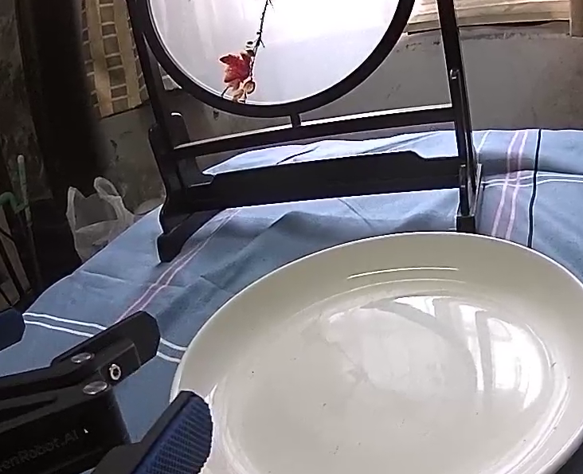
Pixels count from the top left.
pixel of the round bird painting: <289, 16>
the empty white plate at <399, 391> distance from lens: 26.8 cm
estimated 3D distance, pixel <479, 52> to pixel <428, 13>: 14.9 cm
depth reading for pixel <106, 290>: 51.0 cm
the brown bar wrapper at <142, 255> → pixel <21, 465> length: no brown bar wrapper in this image
